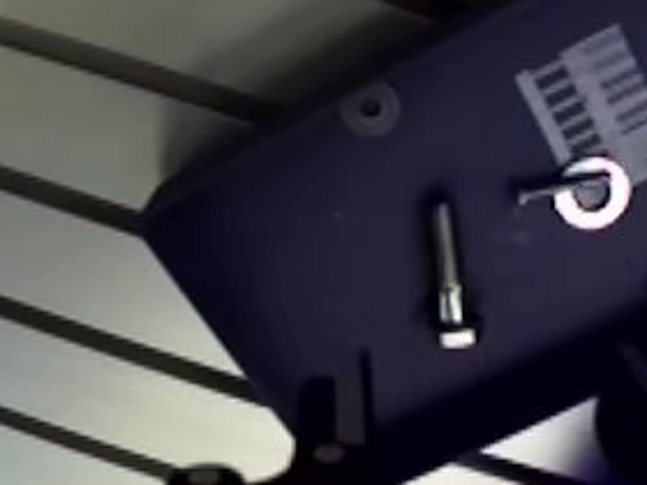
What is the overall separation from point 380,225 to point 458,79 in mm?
53

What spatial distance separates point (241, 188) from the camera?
0.279 m

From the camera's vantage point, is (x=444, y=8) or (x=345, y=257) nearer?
(x=444, y=8)

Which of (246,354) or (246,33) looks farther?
(246,354)

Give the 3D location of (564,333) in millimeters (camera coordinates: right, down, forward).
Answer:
(82, 31, 293)

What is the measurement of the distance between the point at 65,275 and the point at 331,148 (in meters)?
0.105

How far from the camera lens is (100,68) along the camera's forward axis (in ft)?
0.904

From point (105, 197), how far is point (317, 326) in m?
0.083

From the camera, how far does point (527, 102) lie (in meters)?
0.262

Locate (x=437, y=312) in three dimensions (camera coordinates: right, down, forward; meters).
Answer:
(0.037, 0.023, 0.283)

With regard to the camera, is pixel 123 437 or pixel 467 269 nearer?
pixel 467 269

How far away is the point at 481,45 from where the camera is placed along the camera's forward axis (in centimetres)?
25.5

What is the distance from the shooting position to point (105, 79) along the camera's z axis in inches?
10.73

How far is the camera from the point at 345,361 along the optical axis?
30.4 cm

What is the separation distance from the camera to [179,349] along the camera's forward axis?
1.021ft

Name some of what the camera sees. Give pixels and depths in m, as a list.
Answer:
- striped label [599, 91]: 0.259 m
- washer [592, 197]: 0.272 m
- bolt [449, 278]: 0.275 m
- dark tray [280, 289]: 0.293 m

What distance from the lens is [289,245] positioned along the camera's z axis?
28.6cm

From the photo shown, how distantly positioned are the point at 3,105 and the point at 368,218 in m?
0.125
